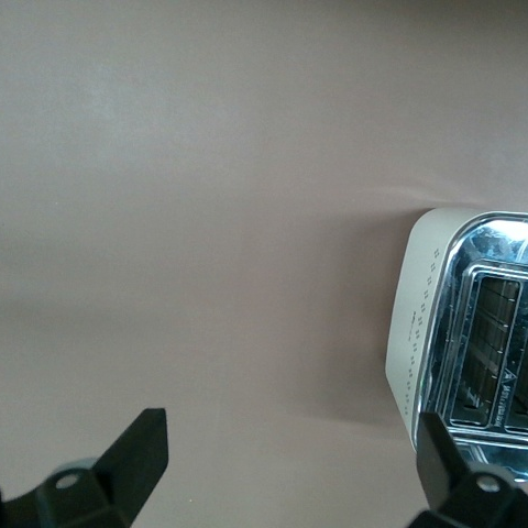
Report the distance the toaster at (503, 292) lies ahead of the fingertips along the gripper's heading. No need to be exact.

9 inches

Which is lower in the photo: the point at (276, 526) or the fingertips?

The point at (276, 526)

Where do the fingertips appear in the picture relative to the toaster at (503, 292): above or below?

Below

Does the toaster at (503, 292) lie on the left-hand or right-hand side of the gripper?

Right

